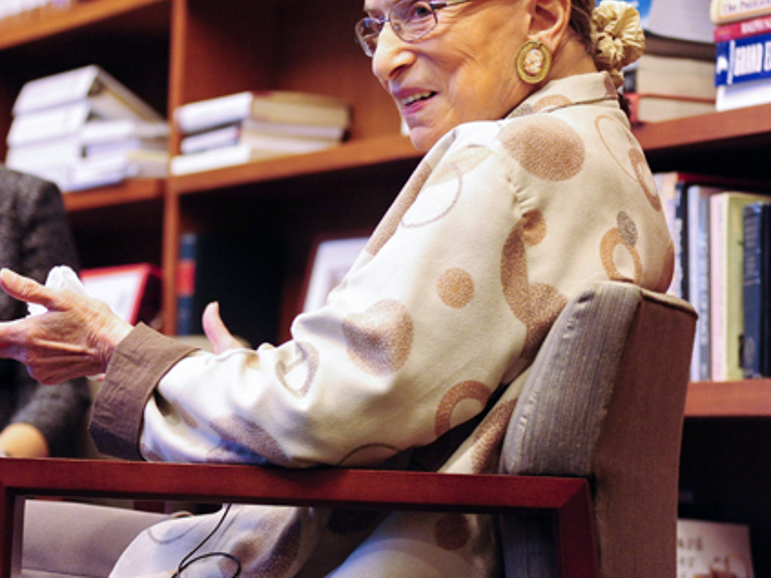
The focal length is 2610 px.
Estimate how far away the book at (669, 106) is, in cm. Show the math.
Edges: (628, 108), (715, 108)
Actual size ≈ 9.8 cm
Size in the image = 715 − 628 = 87 px
Distance from the camera = focal length × actual size / size in the image = 2610 × 9.8 / 87 = 294.0 cm
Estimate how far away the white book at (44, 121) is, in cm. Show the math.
Edges: (8, 134), (90, 113)
Actual size ≈ 12.3 cm
Size in the image = √((90 − 8)² + (134 − 113)²) = 85 px
Distance from the camera = focal length × actual size / size in the image = 2610 × 12.3 / 85 = 377.7 cm
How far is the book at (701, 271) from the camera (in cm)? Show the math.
Edges: (704, 186), (692, 380)
Actual size ≈ 21.9 cm
Size in the image = √((704 − 692)² + (380 − 186)²) = 194 px
Distance from the camera = focal length × actual size / size in the image = 2610 × 21.9 / 194 = 294.6 cm
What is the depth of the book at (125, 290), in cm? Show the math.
Edges: (81, 282), (162, 282)
Actual size ≈ 11.2 cm
Size in the image = 162 − 81 = 81 px
Distance from the camera = focal length × actual size / size in the image = 2610 × 11.2 / 81 = 360.9 cm
